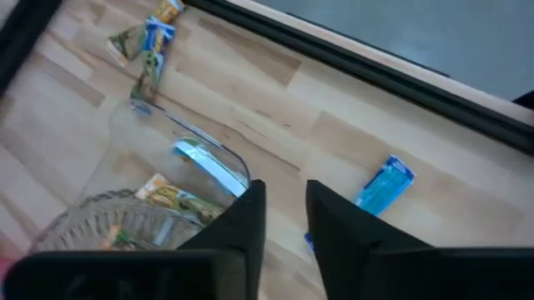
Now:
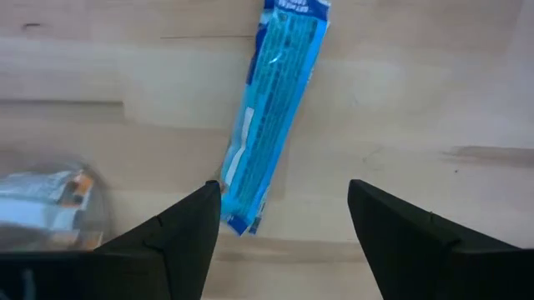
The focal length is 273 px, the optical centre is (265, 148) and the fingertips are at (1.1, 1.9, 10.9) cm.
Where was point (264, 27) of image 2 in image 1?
[383, 170]
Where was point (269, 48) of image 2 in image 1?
[381, 178]
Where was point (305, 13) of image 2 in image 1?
[403, 173]
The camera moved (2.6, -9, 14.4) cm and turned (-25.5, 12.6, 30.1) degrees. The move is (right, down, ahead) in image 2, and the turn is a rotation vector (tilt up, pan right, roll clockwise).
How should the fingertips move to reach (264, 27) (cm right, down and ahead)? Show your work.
In image 1: (383, 170)
Lens distortion: small
With the camera's turn undone = (383, 170) rotated by (25.5, -12.6, -30.1) degrees = (290, 0)
Shift in y = 0 - 27 = -27 px
Pixels from centre = 0 - 148 = -148 px
Depth = (focal length * move down - pixels from centre * move ahead) / shift = (273 * (-9) - (-148) * 14.4) / (-27) = (-2457 - (-2131.2)) / (-27) = -325.8 / (-27) = 12.1 cm
Right of the camera = (x - centre x) * depth / focal length = (264 - 265) * 12.1 / 273 = 0.0 cm
Down from the camera = (y - centre y) * depth / focal length = (27 - 148) * 12.1 / 273 = -5.4 cm
Offset = (right, down, depth) - fingertips = (0.0, -5.4, 12.1) - (1.1, 1.9, 10.9) = (-1.1, -7.3, 1.2) cm
Between the fingers? no
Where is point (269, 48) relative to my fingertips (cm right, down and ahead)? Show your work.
In image 1: (381, 178)
Lens distortion: small
With the camera's turn undone = (381, 178) rotated by (25.5, -12.6, -30.1) degrees = (291, 10)
Shift in y = 10 - 48 = -38 px
Pixels from centre = 10 - 148 = -138 px
Depth = (focal length * move down - pixels from centre * move ahead) / shift = (273 * (-9) - (-138) * 14.4) / (-38) = (-2457 - (-1987.2)) / (-38) = -469.8 / (-38) = 12.4 cm
Right of the camera = (x - centre x) * depth / focal length = (269 - 265) * 12.4 / 273 = 0.2 cm
Down from the camera = (y - centre y) * depth / focal length = (48 - 148) * 12.4 / 273 = -4.5 cm
Offset = (right, down, depth) - fingertips = (0.2, -4.5, 12.4) - (1.1, 1.9, 10.9) = (-0.9, -6.4, 1.5) cm
Between the fingers? no
